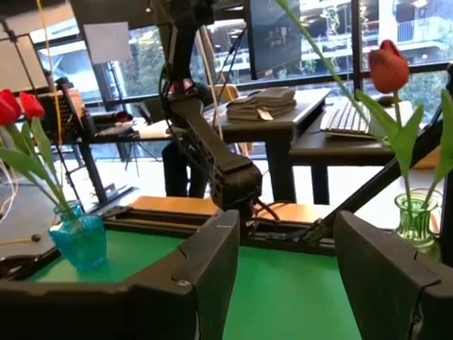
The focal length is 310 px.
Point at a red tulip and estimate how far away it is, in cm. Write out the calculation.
Position in the image: (388, 64)
Endpoints: (372, 50), (401, 87)
Apparent size = sqrt((401 - 372)**2 + (87 - 50)**2) = 47 px
Real size ~ 4.2 cm
Distance = focal length * real size / apparent size = 310 * 4.2 / 47 = 27.7 cm
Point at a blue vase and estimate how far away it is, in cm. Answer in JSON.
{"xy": [78, 235], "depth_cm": 54.9}
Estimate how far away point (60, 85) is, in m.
2.19
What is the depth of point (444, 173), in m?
0.35
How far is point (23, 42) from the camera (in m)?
2.22
